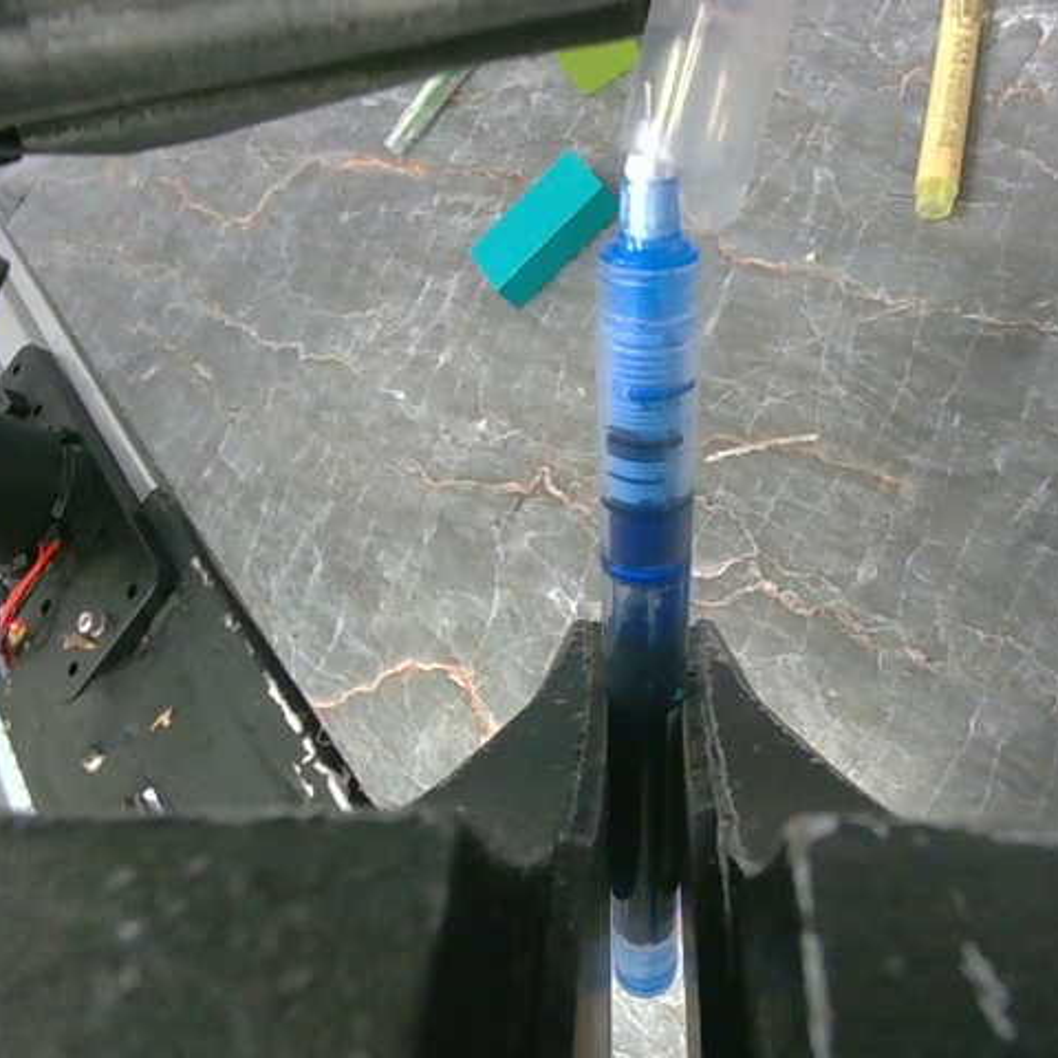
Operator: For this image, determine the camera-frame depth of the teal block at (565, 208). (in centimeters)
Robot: 31.0 cm
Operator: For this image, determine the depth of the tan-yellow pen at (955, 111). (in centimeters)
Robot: 25.5 cm
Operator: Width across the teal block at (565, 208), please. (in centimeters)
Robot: 2.7 cm
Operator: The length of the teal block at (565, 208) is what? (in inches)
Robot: 1.9 in
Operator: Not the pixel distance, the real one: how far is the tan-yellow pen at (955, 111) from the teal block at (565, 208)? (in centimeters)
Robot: 12.3 cm
